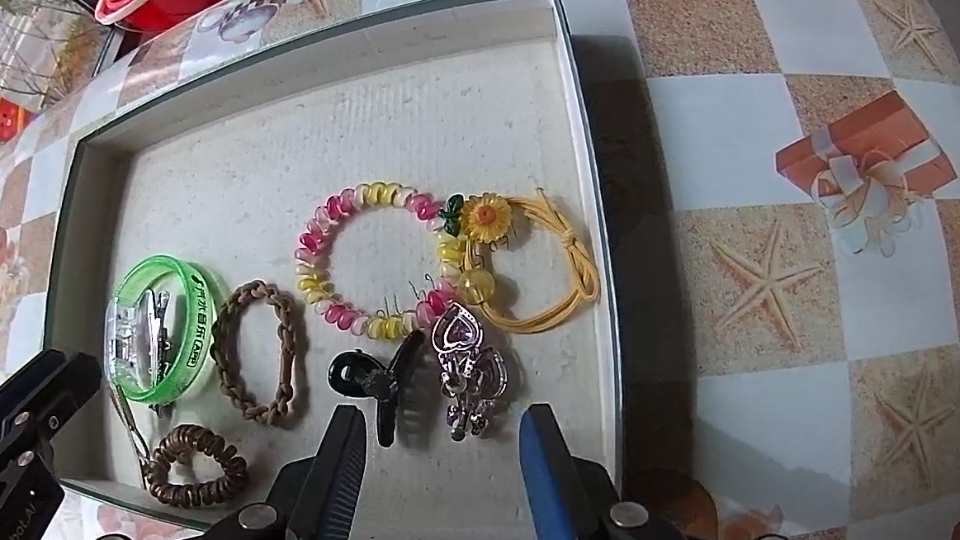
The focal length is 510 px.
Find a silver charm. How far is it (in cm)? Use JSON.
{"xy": [474, 376], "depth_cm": 17.8}
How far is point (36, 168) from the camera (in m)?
0.324
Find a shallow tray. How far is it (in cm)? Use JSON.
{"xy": [446, 96], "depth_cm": 21.1}
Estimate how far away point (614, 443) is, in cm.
13.9
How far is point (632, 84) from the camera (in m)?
0.190
